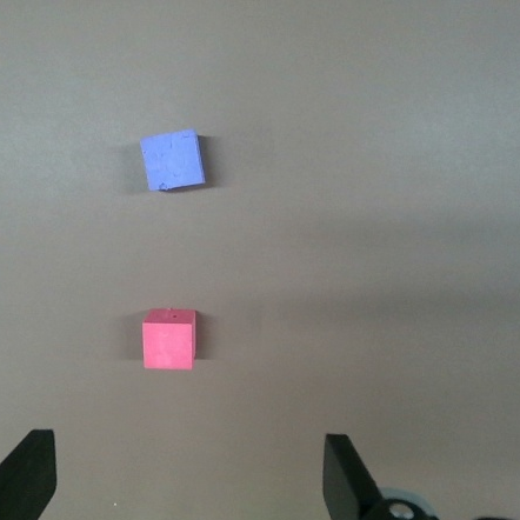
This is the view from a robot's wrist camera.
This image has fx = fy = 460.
The vertical direction in the picture that takes the red block at 168,339 to the purple block at 171,159 is up.
Direction to move the gripper sideways, toward the red block at 168,339: left.
The sideways direction that takes the gripper away from the purple block at 171,159 is right.
